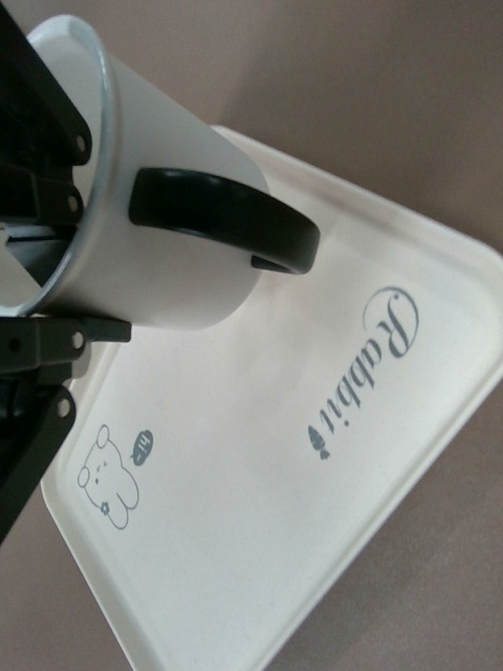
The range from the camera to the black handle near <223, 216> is 10.5 cm.
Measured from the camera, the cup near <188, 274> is 13.7 cm away.
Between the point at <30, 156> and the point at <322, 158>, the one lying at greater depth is the point at <322, 158>.
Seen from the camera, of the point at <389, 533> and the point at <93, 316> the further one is the point at <389, 533>.
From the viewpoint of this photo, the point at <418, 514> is 17.1 cm away.
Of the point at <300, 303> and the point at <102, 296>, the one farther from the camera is the point at <300, 303>.
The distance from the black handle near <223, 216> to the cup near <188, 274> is 3.6 cm.
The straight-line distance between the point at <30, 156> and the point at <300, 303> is 13.7 cm.
